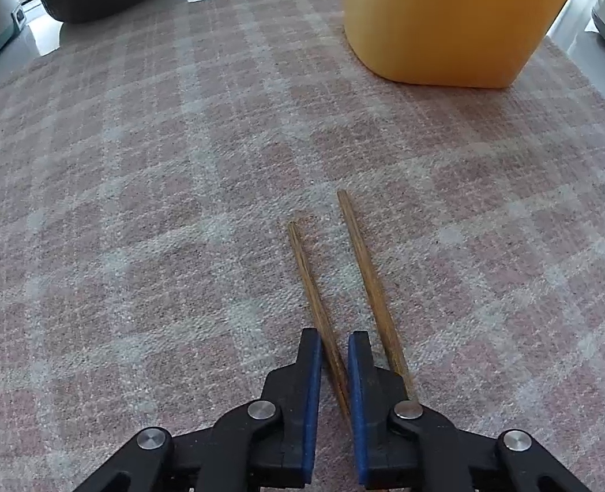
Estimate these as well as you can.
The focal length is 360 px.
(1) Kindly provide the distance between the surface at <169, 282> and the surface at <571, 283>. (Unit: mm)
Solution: 184 millimeters
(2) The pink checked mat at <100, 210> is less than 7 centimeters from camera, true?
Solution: no
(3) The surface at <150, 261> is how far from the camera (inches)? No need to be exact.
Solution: 5 inches
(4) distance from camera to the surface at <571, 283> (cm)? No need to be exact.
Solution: 14 centimeters
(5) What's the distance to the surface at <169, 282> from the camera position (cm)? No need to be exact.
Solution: 13 centimeters
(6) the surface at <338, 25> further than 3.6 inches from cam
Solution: yes
